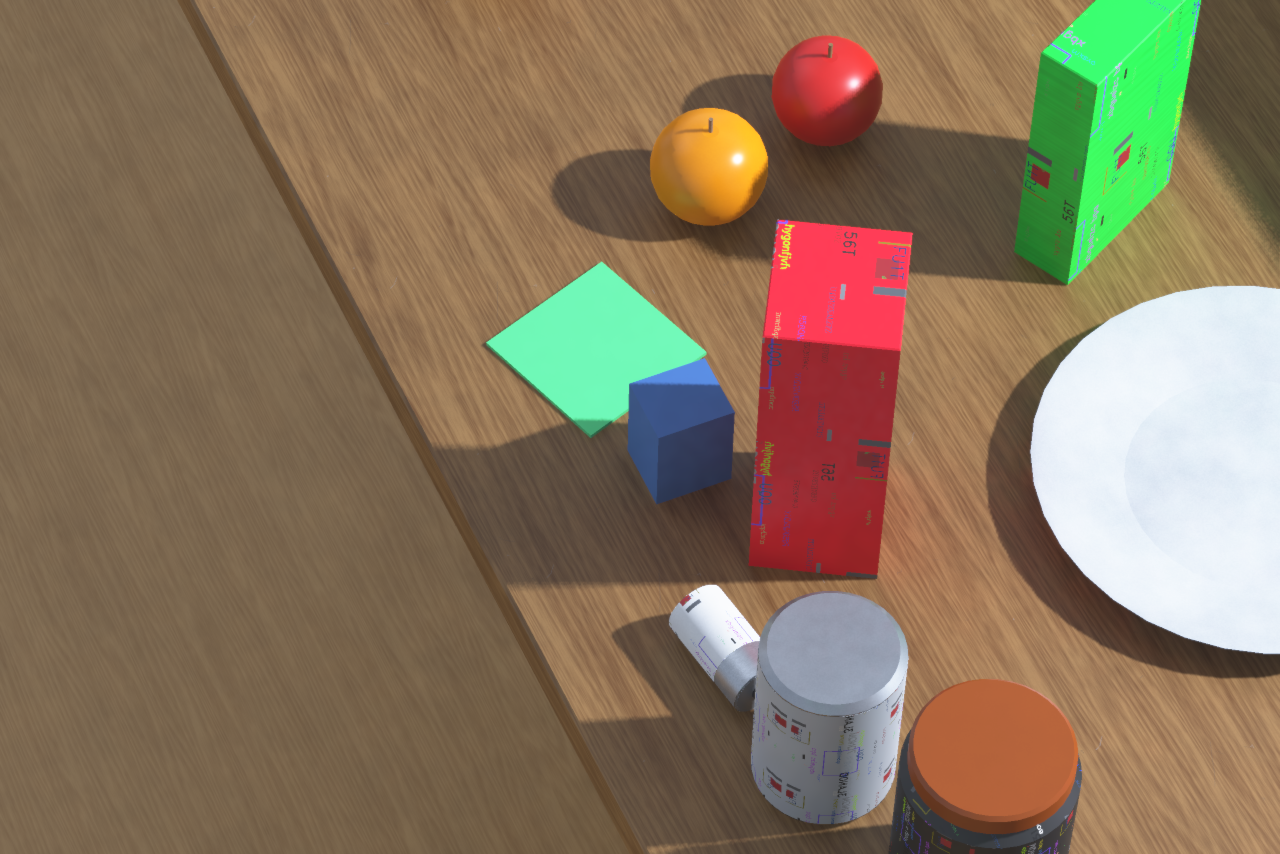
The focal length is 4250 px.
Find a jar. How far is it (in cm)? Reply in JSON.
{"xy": [987, 774], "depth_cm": 202.1}
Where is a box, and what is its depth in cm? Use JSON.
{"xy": [1102, 128], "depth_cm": 227.8}
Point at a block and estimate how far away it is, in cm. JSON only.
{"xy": [680, 431], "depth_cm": 223.5}
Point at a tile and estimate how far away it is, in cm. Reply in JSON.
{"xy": [593, 347], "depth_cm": 233.9}
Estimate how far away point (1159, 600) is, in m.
2.23
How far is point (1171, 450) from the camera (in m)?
2.30
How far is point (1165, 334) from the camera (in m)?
2.33
